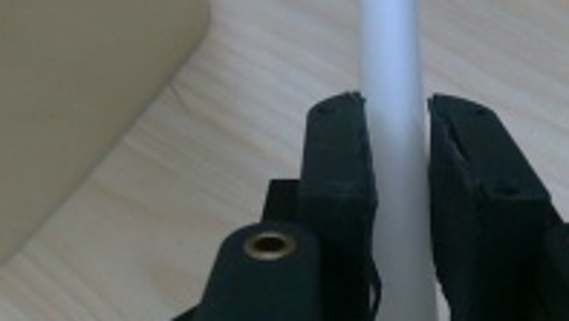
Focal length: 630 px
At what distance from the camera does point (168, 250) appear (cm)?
About 20.5 centimetres.
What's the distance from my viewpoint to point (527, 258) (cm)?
About 7.5 centimetres.
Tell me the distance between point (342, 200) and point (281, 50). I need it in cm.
About 16.6 centimetres.
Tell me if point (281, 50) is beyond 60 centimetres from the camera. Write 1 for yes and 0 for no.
0
